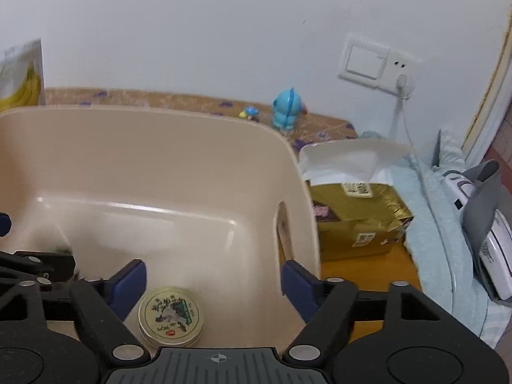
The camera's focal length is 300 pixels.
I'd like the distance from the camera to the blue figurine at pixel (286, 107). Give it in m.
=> 0.469 m, roughly.
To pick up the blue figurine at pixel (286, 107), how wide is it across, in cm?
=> 5.1 cm
